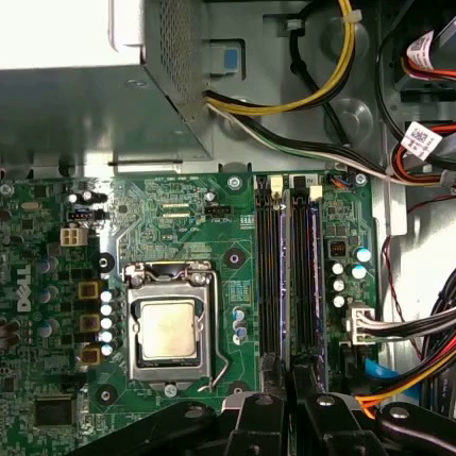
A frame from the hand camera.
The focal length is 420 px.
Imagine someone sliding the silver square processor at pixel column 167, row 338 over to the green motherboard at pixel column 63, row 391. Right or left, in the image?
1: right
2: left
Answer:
2
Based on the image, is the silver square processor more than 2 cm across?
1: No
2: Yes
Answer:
2
